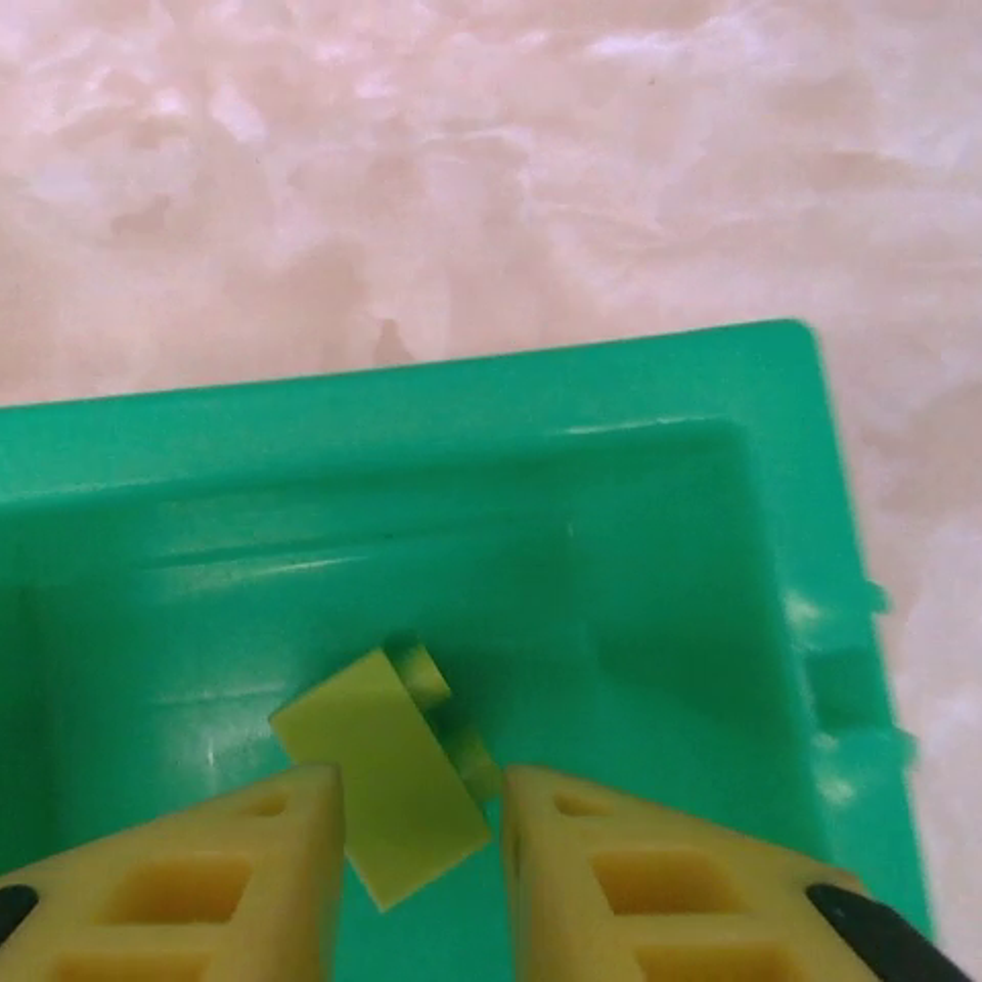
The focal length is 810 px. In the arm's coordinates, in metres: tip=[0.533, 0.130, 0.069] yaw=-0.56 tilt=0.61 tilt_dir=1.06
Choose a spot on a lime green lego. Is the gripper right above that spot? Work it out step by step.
Lime green lego: at (414, 819)
Where the gripper would land: (425, 774)
Offset right in the picture: about -0.002 m
Offset up in the picture: about -0.007 m
Picture right, in the arm's axes = (cos(yaw), sin(yaw)) = (cos(-0.56), sin(-0.56)) = (0.847, -0.531)
Picture up, in the arm's axes = (-sin(yaw), cos(yaw)) = (0.531, 0.847)
Move = offset right * picture right + offset up * picture up = -0.002 * (0.847, -0.531) + (-0.007) * (0.531, 0.847) = (-0.005, -0.005) m
New position = tip + move = (0.533, 0.130) + (-0.005, -0.005) = (0.528, 0.125) m
Length of the move = sqrt((-0.005)^2 + (-0.005)^2) = 0.007 m
Lined up (within 0.02 m)? 0.007 < 0.02, so yes
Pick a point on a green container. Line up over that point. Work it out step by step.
Green container: at (41, 618)
Where the gripper would land: (425, 774)
Offset right in the picture: about -0.069 m
Offset up in the picture: about 0.022 m
Picture right, in the arm's axes = (cos(yaw), sin(yaw)) = (cos(-0.56), sin(-0.56)) = (0.847, -0.531)
Picture up, in the arm's axes = (-sin(yaw), cos(yaw)) = (0.531, 0.847)
Move = offset right * picture right + offset up * picture up = -0.069 * (0.847, -0.531) + 0.022 * (0.531, 0.847) = (-0.047, 0.055) m
New position = tip + move = (0.533, 0.130) + (-0.047, 0.055) = (0.486, 0.185) m
Length of the move = sqrt((-0.047)^2 + 0.055^2) = 0.072 m
Lined up before the move (within 0.02 m)? 0.072 >= 0.02, so no
